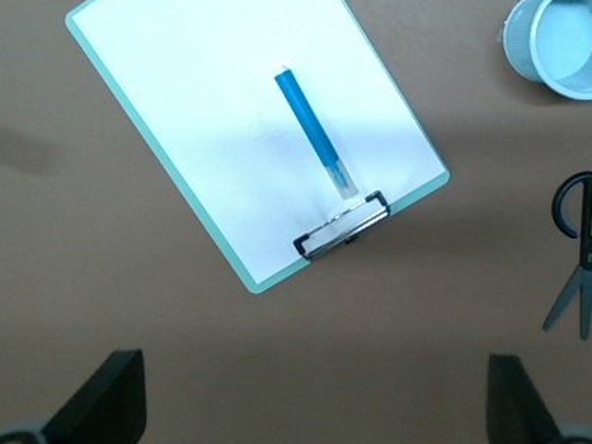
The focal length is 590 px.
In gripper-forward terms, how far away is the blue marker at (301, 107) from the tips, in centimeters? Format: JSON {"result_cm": 36.3}
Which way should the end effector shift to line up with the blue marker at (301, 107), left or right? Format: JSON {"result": "left"}
